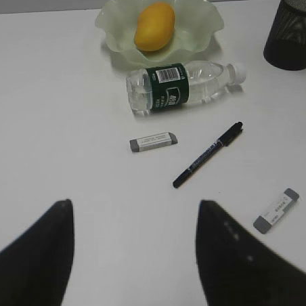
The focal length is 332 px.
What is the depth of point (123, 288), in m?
0.333
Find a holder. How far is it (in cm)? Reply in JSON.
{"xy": [300, 28], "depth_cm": 49.5}
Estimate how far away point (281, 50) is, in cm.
53.3
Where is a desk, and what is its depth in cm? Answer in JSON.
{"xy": [12, 119], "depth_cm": 49.0}
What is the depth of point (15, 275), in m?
0.073
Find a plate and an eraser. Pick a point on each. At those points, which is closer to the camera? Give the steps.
Plate: pixel (113, 22), depth ≈ 59.7 cm
Eraser: pixel (153, 141), depth ≈ 44.4 cm
Depths: 44.4 < 59.7
Closer: eraser
